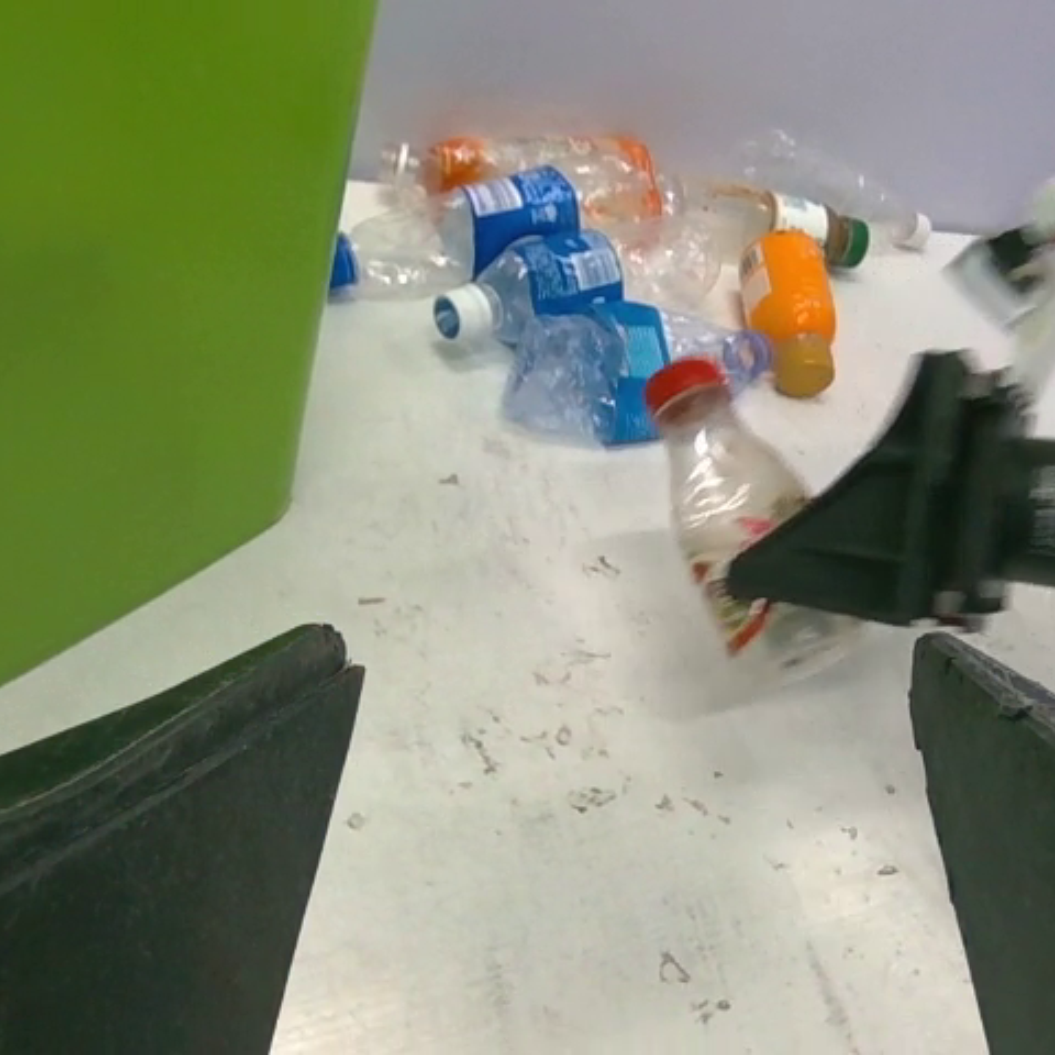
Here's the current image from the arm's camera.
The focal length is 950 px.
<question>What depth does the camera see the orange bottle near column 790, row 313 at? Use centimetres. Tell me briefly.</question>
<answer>The orange bottle near column 790, row 313 sits 65.5 cm from the camera.</answer>
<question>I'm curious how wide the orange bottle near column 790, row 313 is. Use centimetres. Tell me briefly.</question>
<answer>The real-world width of the orange bottle near column 790, row 313 is close to 6.1 cm.</answer>
